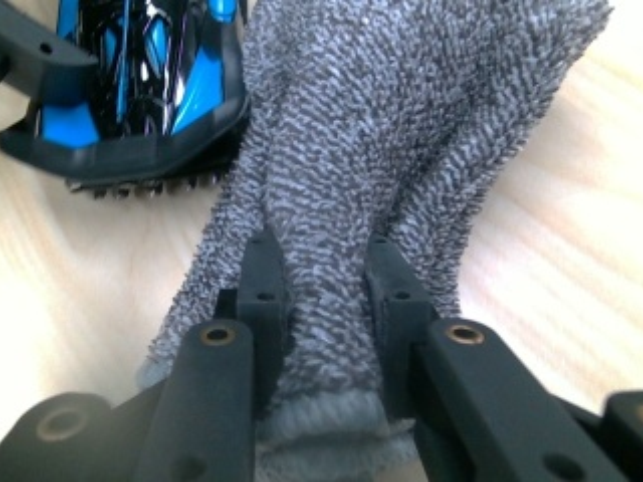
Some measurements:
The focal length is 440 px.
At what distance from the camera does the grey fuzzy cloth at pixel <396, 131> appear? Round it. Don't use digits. Nine centimetres
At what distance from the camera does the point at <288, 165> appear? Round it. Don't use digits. Nine centimetres
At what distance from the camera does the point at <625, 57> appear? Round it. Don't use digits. Fifteen centimetres
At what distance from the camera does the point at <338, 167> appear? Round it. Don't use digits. Eight centimetres
